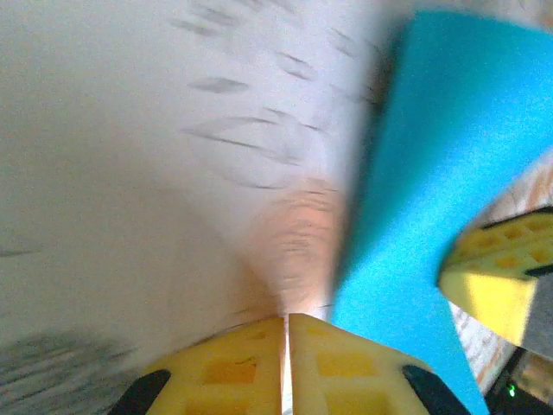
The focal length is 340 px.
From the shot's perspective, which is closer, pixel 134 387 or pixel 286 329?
pixel 134 387

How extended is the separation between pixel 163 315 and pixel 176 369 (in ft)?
0.04

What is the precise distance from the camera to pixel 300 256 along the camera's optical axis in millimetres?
91

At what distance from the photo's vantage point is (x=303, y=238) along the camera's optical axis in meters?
0.09

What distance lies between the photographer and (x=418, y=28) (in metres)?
0.09

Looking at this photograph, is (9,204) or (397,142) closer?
(9,204)

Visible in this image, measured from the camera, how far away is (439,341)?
0.580 feet

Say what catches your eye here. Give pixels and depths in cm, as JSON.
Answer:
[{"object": "paper", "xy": [432, 164], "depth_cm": 10.3}]

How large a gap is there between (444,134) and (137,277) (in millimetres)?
91

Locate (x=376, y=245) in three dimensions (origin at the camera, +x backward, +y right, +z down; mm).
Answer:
(-108, 31, 12)

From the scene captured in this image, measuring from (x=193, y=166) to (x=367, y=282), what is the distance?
0.08m

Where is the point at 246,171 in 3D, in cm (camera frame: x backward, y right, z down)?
(-7.1, -0.7, -0.8)

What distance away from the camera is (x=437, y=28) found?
0.296 feet

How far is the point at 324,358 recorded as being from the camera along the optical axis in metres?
0.07

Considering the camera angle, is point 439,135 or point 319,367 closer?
point 319,367

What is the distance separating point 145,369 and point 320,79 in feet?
0.24

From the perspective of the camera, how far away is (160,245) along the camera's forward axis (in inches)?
2.46

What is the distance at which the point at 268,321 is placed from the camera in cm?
8.5
